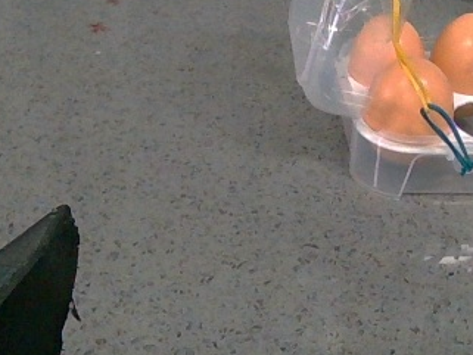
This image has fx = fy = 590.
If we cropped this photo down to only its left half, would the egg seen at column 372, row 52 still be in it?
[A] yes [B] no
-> B
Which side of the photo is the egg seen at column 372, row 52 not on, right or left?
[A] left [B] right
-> A
